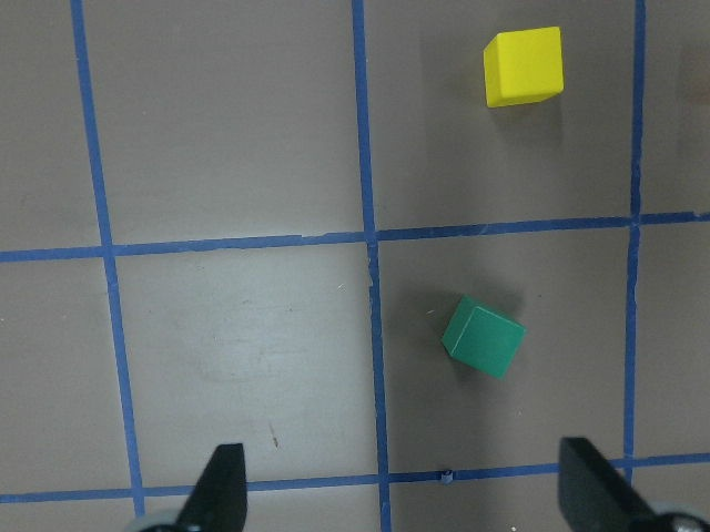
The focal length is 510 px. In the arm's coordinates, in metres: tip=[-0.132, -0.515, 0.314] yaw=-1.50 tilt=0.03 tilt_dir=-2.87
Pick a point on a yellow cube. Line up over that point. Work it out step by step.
Yellow cube: pixel (524, 67)
Going straight down, the gripper lands at: (369, 281)
Error right in the picture ≈ 0.122 m
Error up in the picture ≈ 0.179 m
Picture right, in the arm's axes = (cos(yaw), sin(yaw)) = (cos(-1.50), sin(-1.50)) = (0.071, -0.997)
Picture up, in the arm's axes = (-sin(yaw), cos(yaw)) = (0.997, 0.071)
Move = error right · picture right + error up · picture up = 0.122 · (0.071, -0.997) + 0.179 · (0.997, 0.071) = (0.187, -0.109) m
Goal = tip + move = (-0.132, -0.515) + (0.187, -0.109) = (0.055, -0.624) m
Length of the move = √(0.187² + (-0.109)²) = 0.216 m
Already lined up (within 0.02 m)? 0.216 ≥ 0.02, so no
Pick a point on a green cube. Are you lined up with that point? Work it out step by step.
Green cube: pixel (483, 336)
Going straight down, the gripper lands at: (369, 281)
Error right in the picture ≈ 0.094 m
Error up in the picture ≈ -0.040 m
Picture right, in the arm's axes = (cos(yaw), sin(yaw)) = (cos(-1.50), sin(-1.50)) = (0.071, -0.997)
Picture up, in the arm's axes = (-sin(yaw), cos(yaw)) = (0.997, 0.071)
Move = error right · picture right + error up · picture up = 0.094 · (0.071, -0.997) + (-0.040) · (0.997, 0.071) = (-0.033, -0.097) m
Goal = tip + move = (-0.132, -0.515) + (-0.033, -0.097) = (-0.165, -0.612) m
Length of the move = √((-0.033)² + (-0.097)²) = 0.102 m
Lined up (within 0.02 m)? 0.102 ≥ 0.02, so no
